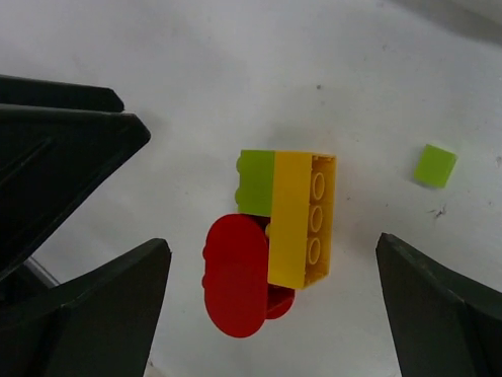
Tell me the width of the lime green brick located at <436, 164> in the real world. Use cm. It measures about 1.4 cm.
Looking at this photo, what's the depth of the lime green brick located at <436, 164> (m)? 0.169 m or so.
